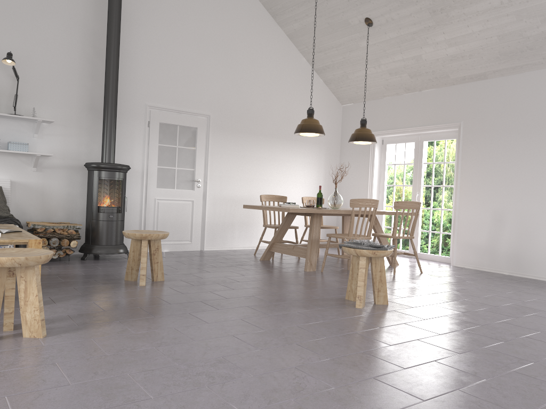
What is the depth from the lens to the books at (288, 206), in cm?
603.1
